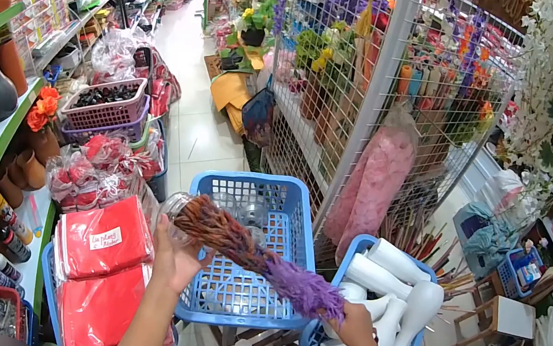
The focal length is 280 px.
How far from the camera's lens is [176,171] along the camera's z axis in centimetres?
187.4

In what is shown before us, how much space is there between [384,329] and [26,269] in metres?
1.141

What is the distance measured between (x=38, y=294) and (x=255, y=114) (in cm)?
138.7

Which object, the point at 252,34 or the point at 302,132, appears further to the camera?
the point at 252,34

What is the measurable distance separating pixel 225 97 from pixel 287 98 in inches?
37.55

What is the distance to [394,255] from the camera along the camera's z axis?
28.40 inches

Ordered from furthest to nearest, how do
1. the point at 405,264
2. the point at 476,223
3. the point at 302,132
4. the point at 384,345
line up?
the point at 476,223
the point at 302,132
the point at 405,264
the point at 384,345

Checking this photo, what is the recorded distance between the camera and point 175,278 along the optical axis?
401 mm

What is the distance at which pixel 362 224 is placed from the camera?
0.831 m

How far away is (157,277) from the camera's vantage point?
38.5cm

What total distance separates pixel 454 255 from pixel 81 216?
1.844m

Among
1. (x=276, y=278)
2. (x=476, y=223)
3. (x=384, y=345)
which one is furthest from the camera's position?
(x=476, y=223)

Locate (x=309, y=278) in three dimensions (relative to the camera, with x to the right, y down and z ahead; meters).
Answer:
(0.059, 0.184, 0.469)

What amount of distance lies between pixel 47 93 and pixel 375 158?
1.181 meters

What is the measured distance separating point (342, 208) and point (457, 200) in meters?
1.820

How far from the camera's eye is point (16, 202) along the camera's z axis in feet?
2.636

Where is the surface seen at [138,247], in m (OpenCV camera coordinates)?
(-0.335, 0.186, 0.613)

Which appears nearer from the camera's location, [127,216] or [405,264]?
[127,216]

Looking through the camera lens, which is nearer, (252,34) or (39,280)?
(39,280)

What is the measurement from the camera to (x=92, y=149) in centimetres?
96.5

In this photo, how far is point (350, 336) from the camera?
0.440m

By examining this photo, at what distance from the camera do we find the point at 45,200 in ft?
2.827

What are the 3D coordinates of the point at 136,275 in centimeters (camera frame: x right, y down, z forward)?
(-33.0, 25.1, 58.3)
